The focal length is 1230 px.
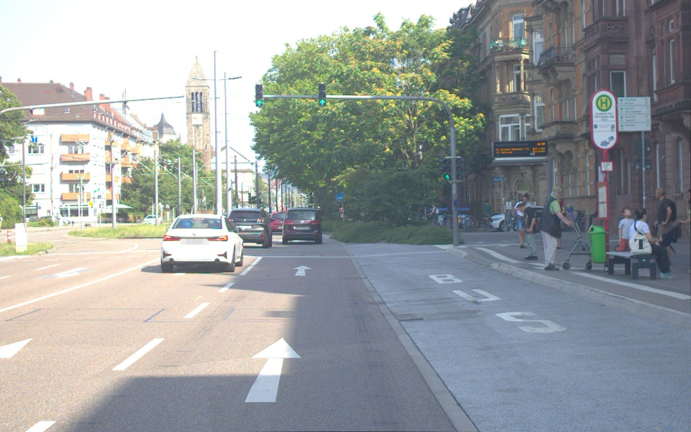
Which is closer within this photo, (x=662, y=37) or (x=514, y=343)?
(x=514, y=343)

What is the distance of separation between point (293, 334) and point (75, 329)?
2.95 metres

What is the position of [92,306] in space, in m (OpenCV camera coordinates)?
(-4.05, 1.53, 19.88)

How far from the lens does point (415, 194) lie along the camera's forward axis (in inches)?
2169

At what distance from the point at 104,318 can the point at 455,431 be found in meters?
9.84

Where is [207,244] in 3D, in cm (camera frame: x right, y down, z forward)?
(-325, 78, 2955)

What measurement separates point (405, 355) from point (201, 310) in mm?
6443

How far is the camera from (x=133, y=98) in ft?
145

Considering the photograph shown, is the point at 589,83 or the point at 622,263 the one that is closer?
the point at 622,263

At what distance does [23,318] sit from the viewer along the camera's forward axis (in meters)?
17.8

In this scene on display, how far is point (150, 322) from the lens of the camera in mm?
16999

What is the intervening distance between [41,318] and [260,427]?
9.90 meters

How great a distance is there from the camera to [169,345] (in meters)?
14.3

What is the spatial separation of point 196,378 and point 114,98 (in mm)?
33764

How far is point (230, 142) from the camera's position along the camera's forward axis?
65.8m

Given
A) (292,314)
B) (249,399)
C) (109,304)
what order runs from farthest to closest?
(109,304)
(292,314)
(249,399)

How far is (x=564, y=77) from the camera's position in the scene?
6173cm

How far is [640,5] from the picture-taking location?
49.0 metres

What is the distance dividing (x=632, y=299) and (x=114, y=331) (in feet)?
23.1

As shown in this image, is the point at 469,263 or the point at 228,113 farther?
the point at 228,113

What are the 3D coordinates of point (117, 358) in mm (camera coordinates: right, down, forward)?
(-2366, 1529, 12924)

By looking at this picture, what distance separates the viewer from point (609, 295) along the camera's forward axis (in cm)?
1828

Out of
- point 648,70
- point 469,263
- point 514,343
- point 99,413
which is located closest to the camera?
point 99,413
